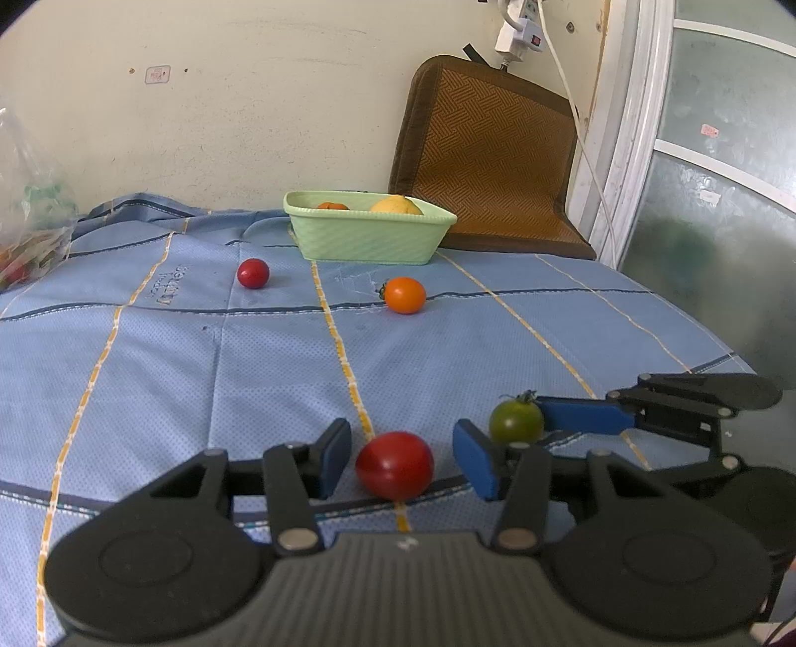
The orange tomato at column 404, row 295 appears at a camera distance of twenty-six centimetres.
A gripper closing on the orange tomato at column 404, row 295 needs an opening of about three centimetres.
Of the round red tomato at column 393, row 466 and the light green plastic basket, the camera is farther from the light green plastic basket.
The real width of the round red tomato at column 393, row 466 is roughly three centimetres.
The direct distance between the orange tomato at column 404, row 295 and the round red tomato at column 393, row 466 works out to fifteen centimetres.
